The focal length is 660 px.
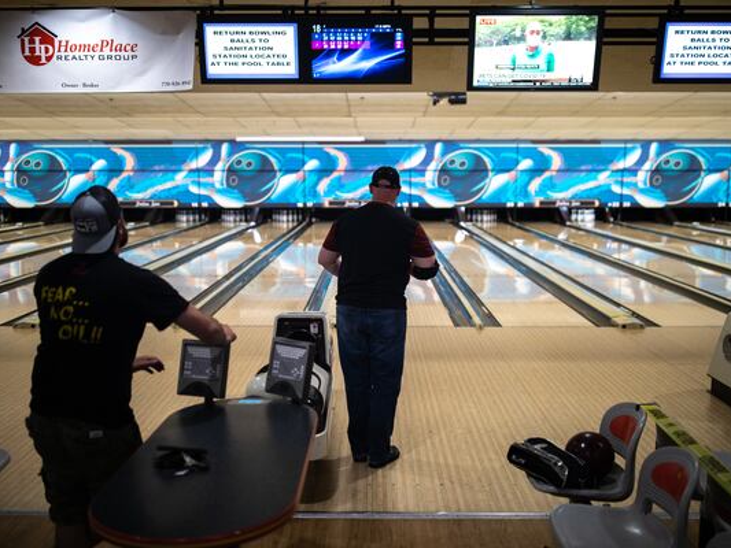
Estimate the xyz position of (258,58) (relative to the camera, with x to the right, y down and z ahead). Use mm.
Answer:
(-745, -1504, 4581)

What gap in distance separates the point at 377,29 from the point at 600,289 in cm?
388

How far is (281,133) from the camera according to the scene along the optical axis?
42.2ft

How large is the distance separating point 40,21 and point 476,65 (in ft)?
9.97

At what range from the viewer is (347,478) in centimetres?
280

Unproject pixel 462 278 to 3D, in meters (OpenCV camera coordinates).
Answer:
(1.14, 0.06, 7.68)

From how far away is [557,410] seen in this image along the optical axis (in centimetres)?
357

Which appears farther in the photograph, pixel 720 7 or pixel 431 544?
pixel 720 7

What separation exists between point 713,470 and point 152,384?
3137 mm

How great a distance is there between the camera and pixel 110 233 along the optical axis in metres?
1.78

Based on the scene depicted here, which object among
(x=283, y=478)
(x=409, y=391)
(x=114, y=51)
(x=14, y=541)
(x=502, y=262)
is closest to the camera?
(x=283, y=478)

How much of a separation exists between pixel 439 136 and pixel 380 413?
11.2m

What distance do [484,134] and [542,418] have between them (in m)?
10.4

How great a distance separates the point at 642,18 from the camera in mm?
5690

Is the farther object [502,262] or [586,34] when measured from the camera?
[502,262]

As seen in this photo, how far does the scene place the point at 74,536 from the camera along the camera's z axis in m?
1.83

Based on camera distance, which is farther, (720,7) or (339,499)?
(720,7)

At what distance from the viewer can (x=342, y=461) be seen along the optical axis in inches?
117

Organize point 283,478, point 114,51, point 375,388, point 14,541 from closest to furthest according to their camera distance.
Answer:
point 283,478 < point 14,541 < point 375,388 < point 114,51

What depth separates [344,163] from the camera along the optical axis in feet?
47.0

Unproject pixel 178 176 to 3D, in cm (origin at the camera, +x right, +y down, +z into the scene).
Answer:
(-409, -215, 1443)

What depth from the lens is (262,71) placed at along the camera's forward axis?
4.60m

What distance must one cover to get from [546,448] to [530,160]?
12.9 metres
